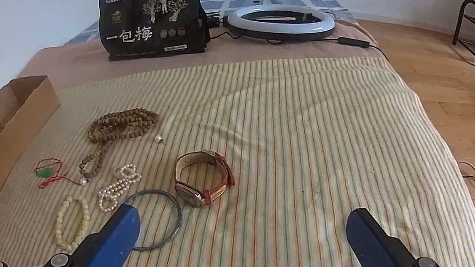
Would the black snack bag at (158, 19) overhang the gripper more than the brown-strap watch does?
yes
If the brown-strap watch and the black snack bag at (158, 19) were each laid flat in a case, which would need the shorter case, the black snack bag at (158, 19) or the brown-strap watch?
the brown-strap watch
